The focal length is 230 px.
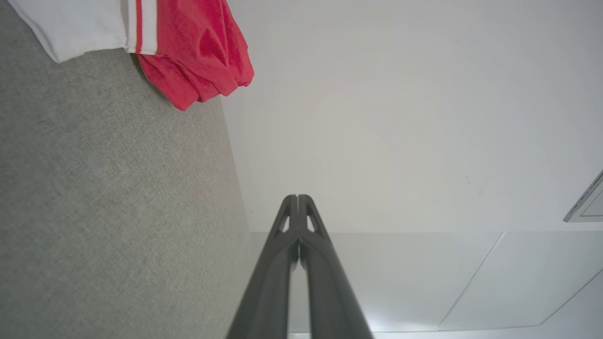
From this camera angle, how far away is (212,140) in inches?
12.38

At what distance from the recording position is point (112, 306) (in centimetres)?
15.5

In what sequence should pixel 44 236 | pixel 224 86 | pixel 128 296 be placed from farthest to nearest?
pixel 224 86 → pixel 128 296 → pixel 44 236

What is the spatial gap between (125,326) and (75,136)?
14.1 cm

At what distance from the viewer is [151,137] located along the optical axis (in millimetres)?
192

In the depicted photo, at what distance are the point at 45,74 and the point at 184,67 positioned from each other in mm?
91

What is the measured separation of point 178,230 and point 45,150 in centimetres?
13.5

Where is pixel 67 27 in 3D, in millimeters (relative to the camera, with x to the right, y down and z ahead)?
(-129, -78, 117)

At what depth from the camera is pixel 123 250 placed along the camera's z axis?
16.3cm

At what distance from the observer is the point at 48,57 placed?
0.112 meters

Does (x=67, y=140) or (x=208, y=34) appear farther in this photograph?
(x=208, y=34)

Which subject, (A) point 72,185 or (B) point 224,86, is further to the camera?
(B) point 224,86

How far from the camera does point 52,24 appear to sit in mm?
111

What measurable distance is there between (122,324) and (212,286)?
0.480 ft

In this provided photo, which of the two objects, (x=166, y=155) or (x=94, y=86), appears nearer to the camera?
(x=94, y=86)

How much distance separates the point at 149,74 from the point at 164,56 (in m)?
0.019

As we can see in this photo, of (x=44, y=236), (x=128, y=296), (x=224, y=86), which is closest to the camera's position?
(x=44, y=236)

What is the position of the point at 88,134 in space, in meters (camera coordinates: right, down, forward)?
(-0.130, -0.022, 0.136)

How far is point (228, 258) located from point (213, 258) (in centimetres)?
5.8

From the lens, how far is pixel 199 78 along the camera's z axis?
0.676 feet

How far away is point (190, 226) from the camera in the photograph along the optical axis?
250 mm

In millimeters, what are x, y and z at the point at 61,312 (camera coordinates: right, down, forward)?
(-134, 80, 122)

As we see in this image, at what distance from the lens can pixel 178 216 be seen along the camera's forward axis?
22.7 cm
